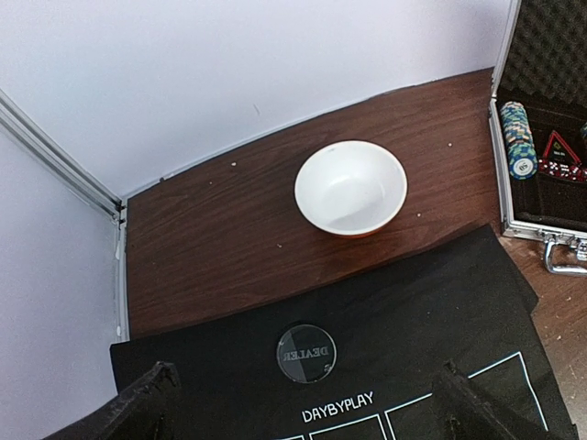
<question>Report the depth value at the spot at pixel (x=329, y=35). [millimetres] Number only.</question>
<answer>354</answer>
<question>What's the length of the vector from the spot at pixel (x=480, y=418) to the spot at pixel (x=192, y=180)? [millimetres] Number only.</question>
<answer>461</answer>
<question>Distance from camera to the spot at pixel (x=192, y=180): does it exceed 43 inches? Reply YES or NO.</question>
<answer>NO</answer>
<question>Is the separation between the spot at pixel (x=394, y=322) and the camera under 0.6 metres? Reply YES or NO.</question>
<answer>YES</answer>
